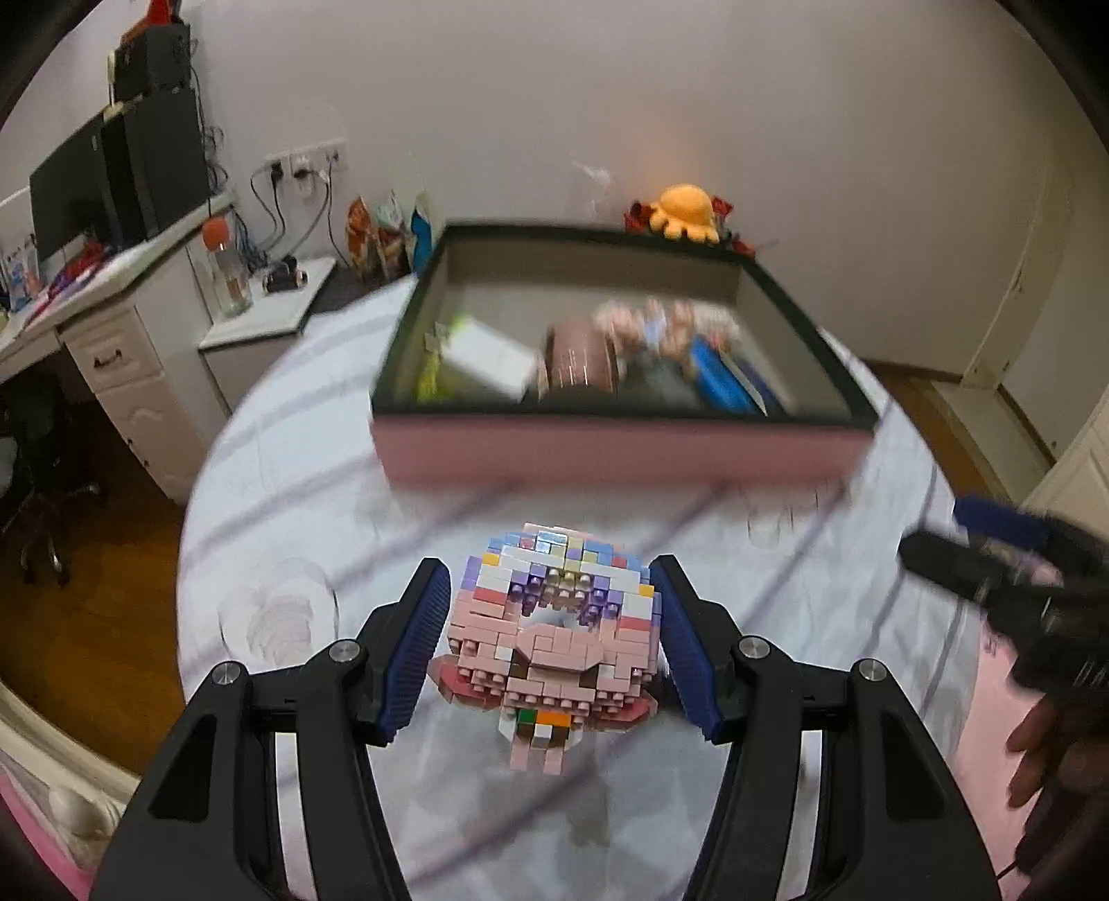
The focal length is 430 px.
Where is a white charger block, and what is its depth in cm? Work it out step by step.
Position in the image: (486, 364)
Endpoints: (443, 344), (527, 388)
Apparent span = sqrt((527 - 443)^2 + (388 - 344)^2) = 95 px
Physical span ≈ 5.4 cm
Depth = focal length * physical span / apparent span = 430 * 5.4 / 95 = 24.4 cm
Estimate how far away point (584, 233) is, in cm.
33.8
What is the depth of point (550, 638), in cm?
8.5
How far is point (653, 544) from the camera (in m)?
0.20
